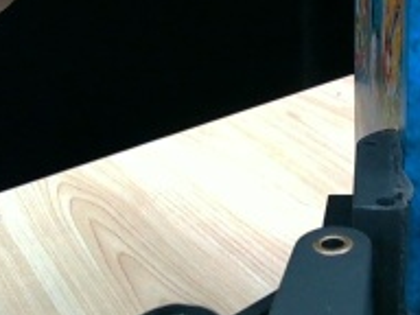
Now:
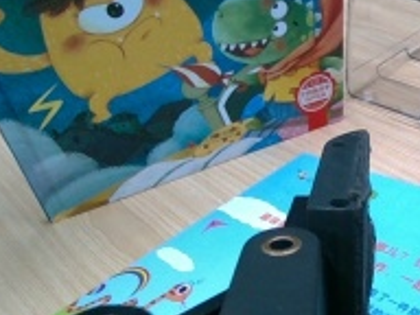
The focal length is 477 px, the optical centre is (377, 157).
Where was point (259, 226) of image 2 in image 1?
out of view
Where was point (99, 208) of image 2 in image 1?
out of view
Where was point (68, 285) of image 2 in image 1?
out of view
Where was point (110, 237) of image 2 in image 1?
out of view
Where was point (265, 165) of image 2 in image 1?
hidden
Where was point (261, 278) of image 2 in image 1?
on the gripper
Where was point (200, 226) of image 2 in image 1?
out of view
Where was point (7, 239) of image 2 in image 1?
out of view
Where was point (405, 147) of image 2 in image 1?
out of view
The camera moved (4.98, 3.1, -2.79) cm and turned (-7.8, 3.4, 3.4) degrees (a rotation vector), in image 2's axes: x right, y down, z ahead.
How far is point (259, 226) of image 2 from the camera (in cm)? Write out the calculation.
Same point in image 1: out of view, so can't triangulate
Depth: about 27.7 cm
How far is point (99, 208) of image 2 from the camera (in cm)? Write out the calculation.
Same point in image 1: out of view, so can't triangulate
Depth: about 30.9 cm
